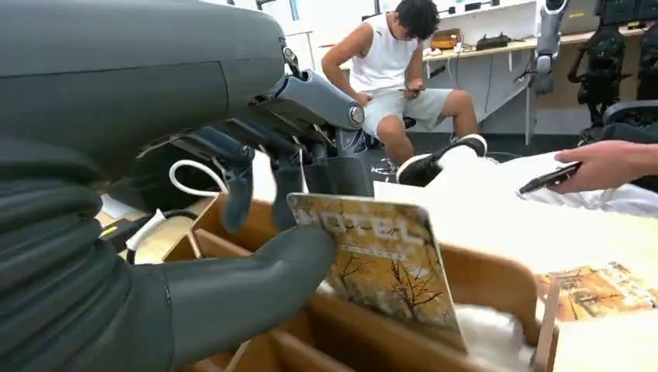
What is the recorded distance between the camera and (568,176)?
1.953 ft

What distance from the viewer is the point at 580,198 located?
2.047ft

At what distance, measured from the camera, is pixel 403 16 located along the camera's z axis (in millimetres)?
1504

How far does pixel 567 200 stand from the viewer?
2.060 feet

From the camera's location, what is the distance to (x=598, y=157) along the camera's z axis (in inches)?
21.77

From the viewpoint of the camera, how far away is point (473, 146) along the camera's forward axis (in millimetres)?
848

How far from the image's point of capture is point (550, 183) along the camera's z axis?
616mm

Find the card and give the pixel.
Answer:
(379,263)
